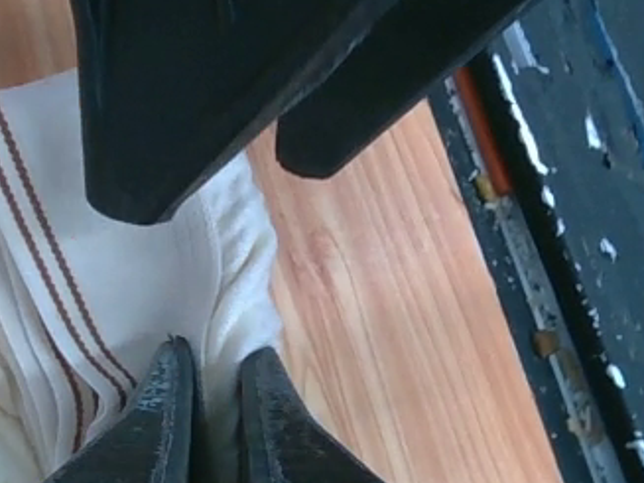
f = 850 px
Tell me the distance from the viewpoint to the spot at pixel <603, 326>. Approximately 10.8 in
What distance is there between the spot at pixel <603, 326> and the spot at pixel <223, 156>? Approximately 7.5 in
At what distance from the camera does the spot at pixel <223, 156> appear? Approximately 4.6 in
